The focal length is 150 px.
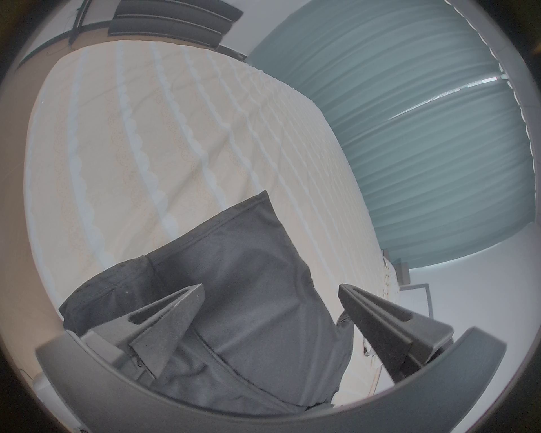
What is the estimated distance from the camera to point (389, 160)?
3.537 ft

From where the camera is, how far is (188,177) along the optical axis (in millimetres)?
169

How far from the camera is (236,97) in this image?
284 mm

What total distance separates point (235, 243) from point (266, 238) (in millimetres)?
55

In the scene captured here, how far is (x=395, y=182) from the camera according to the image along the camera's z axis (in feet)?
3.695

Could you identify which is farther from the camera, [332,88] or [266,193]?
[332,88]

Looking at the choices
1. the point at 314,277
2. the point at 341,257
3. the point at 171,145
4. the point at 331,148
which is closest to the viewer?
the point at 171,145

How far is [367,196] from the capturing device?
1.344m

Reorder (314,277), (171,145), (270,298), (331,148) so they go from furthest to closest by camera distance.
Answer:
(331,148) > (314,277) > (270,298) > (171,145)

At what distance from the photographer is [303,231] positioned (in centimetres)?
31.8

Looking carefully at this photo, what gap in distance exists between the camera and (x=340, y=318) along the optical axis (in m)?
0.339

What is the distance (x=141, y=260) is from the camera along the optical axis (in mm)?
109

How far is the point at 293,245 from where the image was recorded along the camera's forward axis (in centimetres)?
26.6

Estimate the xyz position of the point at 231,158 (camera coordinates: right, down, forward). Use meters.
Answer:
(-0.063, -0.097, 0.228)

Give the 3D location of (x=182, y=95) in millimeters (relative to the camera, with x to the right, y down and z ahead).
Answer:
(-152, -210, 185)

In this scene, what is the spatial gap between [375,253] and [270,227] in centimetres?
107.4

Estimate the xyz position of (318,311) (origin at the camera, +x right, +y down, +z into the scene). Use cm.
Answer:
(10.6, 20.3, 27.4)

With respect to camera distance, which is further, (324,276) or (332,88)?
(332,88)

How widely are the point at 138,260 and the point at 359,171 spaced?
5.383 feet

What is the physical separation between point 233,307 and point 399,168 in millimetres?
1643

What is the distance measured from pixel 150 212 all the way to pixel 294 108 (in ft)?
2.163

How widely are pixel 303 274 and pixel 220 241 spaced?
0.574 feet

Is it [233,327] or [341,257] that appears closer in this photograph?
[233,327]
